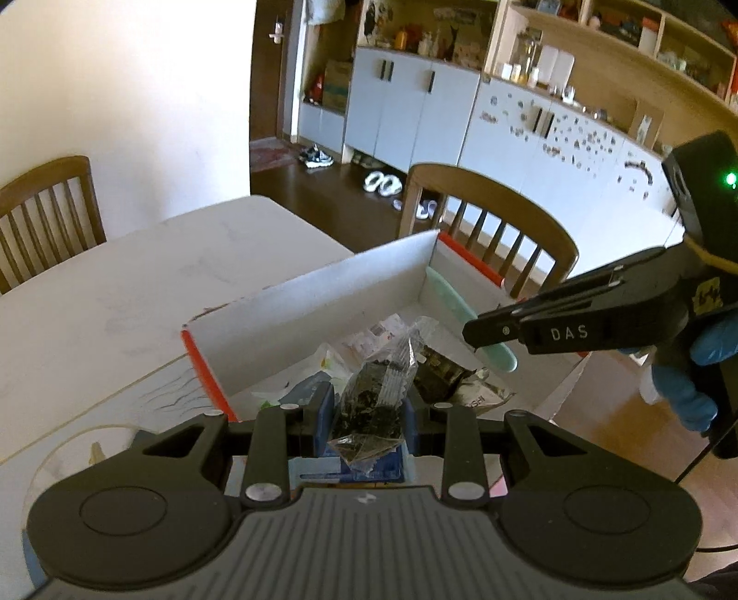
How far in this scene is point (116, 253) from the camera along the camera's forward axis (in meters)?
0.424

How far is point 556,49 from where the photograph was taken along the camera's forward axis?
1299 mm

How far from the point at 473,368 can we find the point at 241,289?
29.3 cm

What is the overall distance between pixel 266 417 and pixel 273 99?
10.572ft

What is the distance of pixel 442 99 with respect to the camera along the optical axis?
67.70 inches

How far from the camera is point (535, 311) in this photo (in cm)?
16.5

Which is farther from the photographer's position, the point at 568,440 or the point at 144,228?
the point at 144,228

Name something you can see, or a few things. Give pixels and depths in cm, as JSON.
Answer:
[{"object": "dark packet", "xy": [376, 397], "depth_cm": 13.3}]

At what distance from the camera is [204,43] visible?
771 millimetres

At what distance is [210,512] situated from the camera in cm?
5.0

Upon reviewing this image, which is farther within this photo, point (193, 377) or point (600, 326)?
point (193, 377)

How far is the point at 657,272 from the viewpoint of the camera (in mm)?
124

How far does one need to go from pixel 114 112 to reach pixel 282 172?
1736mm

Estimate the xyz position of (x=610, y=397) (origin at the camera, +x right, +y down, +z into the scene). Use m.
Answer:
(1.194, 0.444, 1.339)

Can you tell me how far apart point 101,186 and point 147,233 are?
0.678 m

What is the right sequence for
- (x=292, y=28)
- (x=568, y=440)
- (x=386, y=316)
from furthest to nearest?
(x=292, y=28)
(x=386, y=316)
(x=568, y=440)

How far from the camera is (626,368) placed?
1493 millimetres

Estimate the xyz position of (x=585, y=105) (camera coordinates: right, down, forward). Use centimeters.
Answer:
(120.3, -110.1, 136.7)
